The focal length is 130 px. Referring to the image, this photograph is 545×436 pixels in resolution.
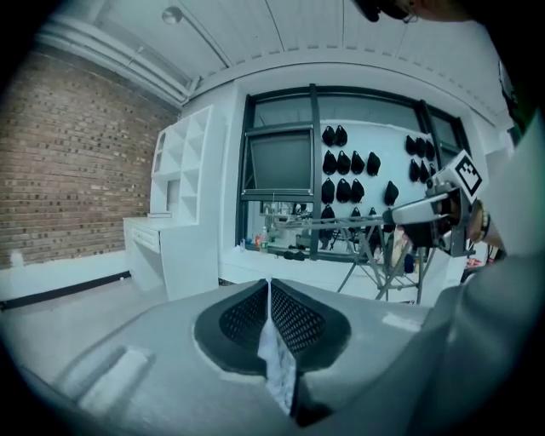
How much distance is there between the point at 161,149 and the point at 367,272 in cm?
268.0

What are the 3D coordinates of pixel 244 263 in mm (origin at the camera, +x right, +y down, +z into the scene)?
(-260, 506, 1290)

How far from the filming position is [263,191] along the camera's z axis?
1.478 m

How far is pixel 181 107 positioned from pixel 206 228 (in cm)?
222.4

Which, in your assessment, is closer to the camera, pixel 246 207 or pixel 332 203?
pixel 332 203

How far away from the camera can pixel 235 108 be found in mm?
1290

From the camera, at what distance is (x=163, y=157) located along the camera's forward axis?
1206 mm

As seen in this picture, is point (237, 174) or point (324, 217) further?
point (237, 174)

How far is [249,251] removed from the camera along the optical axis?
1522 mm

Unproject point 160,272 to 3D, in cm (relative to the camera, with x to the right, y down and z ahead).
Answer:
(-118.2, 61.6, 108.2)

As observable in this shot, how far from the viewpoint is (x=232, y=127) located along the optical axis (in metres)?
1.287

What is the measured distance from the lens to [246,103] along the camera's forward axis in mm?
1486

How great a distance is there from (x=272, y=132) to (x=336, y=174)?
92.0cm

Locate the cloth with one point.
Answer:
[277,365]

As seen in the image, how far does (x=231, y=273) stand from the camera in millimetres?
1312

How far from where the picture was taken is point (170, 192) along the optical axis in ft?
5.122

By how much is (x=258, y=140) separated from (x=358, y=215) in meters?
1.548

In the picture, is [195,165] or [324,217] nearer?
[195,165]
